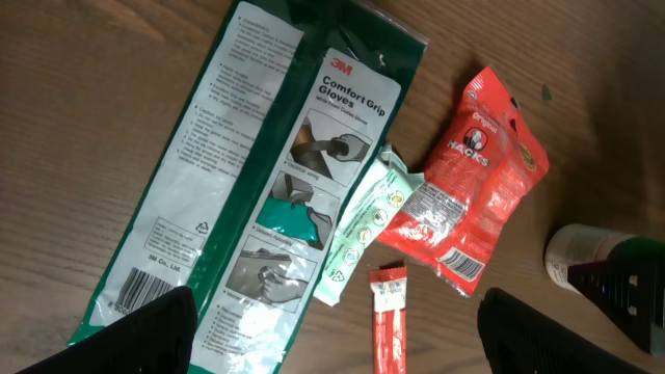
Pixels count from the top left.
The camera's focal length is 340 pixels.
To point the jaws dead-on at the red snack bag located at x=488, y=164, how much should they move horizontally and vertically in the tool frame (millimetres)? right 121, down 27
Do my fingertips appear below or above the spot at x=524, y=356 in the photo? Above
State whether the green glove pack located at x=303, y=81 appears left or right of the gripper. left
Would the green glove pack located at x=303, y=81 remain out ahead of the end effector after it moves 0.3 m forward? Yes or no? No
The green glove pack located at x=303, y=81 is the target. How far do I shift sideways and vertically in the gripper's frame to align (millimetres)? left 21, up 36
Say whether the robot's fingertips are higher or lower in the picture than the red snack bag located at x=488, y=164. Lower
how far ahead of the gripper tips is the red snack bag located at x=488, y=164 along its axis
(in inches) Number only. 6.8
